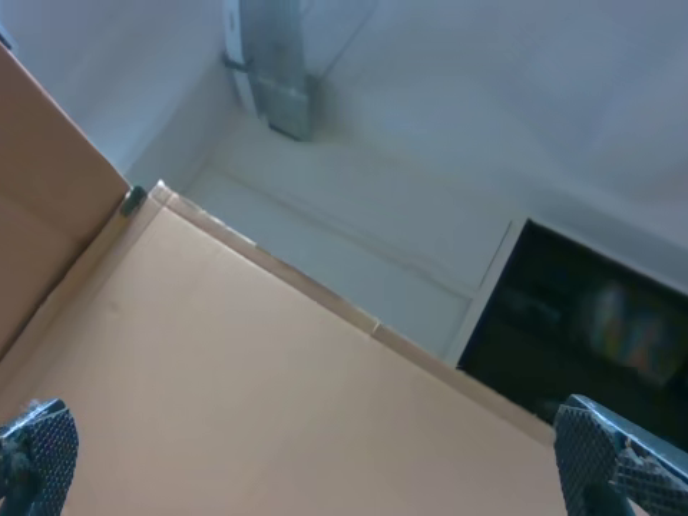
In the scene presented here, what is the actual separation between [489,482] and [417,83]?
2.083 meters

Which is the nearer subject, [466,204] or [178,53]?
[178,53]

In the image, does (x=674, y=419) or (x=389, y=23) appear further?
(x=674, y=419)

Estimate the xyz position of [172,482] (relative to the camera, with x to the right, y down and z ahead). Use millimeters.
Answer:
(-288, 376, 760)

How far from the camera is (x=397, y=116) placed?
8.743ft

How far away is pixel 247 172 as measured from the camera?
2819 mm

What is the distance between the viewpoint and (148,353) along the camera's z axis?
32.27 inches

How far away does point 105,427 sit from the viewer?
2.553 feet

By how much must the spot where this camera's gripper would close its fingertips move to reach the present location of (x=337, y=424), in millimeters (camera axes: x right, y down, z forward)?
(-6, 255, 709)

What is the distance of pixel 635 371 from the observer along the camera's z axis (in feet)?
8.376

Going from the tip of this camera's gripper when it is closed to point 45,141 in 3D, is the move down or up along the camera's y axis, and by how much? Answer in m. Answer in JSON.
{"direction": "up", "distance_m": 0.195}

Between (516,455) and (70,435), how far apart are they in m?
0.852

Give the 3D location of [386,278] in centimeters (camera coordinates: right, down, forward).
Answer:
(23.3, 11.7, 264.7)

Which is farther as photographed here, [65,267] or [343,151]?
[343,151]

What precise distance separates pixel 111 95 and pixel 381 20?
4.602 ft

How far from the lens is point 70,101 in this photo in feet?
7.004

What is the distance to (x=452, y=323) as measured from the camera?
102.08 inches

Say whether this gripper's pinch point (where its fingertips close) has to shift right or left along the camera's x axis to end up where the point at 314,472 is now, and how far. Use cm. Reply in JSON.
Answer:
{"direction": "left", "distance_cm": 4.4}

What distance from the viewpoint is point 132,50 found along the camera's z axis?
7.525ft

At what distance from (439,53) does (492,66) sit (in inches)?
10.07

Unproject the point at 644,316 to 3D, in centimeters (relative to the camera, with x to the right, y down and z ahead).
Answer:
(164.9, 31.9, 263.6)

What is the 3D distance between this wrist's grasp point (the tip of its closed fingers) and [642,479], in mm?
56

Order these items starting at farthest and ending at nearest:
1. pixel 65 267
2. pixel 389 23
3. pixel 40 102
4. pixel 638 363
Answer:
pixel 638 363, pixel 389 23, pixel 65 267, pixel 40 102

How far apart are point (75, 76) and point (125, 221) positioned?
169.1 centimetres

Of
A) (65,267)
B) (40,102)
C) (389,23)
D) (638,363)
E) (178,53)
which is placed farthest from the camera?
(638,363)

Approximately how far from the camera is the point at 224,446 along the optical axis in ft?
2.566

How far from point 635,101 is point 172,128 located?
2.149 metres
